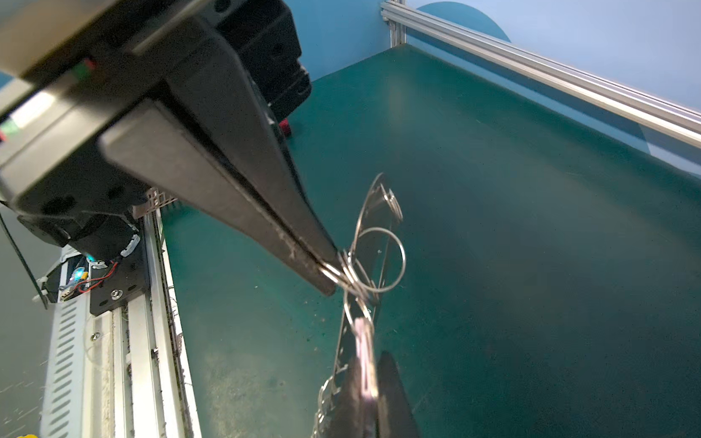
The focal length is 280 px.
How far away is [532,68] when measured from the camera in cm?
49.4

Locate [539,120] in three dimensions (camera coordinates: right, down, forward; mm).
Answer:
(362, -176, 518)

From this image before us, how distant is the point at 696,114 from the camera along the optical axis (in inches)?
13.83

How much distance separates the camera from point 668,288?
0.31m

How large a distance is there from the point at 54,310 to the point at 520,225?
25.54 inches

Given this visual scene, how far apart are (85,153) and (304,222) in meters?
0.07

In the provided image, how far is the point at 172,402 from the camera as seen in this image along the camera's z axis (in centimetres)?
32.4

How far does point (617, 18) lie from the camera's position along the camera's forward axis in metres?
0.40

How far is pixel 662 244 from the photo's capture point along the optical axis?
1.128 feet

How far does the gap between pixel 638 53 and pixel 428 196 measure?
1.231 ft

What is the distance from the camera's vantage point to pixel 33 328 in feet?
1.30

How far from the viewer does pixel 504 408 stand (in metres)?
0.27

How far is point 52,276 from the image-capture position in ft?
1.45

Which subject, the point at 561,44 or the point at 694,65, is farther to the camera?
the point at 561,44

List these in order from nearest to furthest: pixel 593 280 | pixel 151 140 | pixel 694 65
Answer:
pixel 151 140
pixel 593 280
pixel 694 65

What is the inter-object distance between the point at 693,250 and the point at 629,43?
0.30 metres

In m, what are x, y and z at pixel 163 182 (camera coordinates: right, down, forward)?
(-0.055, -0.011, 0.086)

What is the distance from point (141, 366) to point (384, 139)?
47.8 centimetres

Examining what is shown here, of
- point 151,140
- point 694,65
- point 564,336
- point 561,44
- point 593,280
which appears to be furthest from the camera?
point 561,44

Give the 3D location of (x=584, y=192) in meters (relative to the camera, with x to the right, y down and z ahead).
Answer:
(0.351, -0.038, 0.407)

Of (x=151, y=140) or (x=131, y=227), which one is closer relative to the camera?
(x=151, y=140)

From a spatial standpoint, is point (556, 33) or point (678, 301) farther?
point (556, 33)

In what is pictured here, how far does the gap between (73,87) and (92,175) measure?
0.03 meters
